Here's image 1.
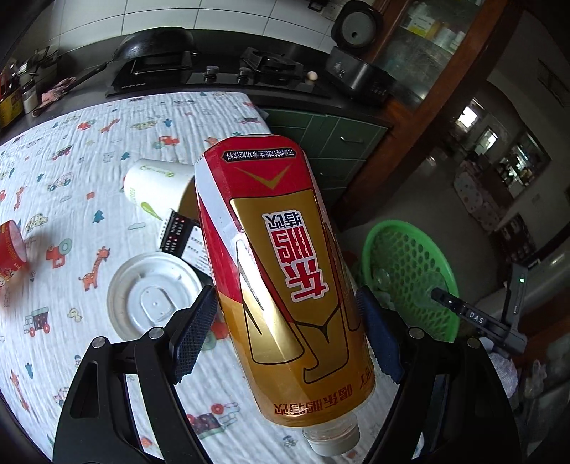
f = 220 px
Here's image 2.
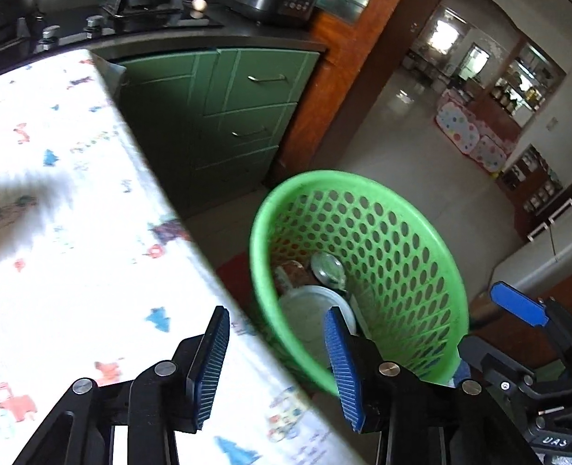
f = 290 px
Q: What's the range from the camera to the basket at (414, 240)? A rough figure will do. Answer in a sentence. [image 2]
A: The picture puts the basket at (414, 240) at a depth of 14 inches.
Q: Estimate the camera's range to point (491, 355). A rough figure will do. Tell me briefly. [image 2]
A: In camera coordinates, point (491, 355) has a depth of 5 inches.
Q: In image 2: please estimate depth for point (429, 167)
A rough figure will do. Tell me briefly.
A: The picture puts point (429, 167) at a depth of 91 inches.
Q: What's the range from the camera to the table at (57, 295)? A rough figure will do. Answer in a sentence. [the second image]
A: The table at (57, 295) lies at roughly 6 inches from the camera.
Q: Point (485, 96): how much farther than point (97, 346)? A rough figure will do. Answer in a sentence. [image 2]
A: Point (485, 96) sits deeper in the scene than point (97, 346), by 118 inches.
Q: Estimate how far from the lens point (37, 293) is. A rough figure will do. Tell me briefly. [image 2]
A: The camera sees point (37, 293) at a depth of 5 inches.
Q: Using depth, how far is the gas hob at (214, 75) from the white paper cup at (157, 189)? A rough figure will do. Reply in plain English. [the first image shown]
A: Straight-line distance, the gas hob at (214, 75) to the white paper cup at (157, 189): 22 inches.
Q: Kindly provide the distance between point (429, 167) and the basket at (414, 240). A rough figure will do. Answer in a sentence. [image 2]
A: Going straight from point (429, 167) to the basket at (414, 240) covers 91 inches.
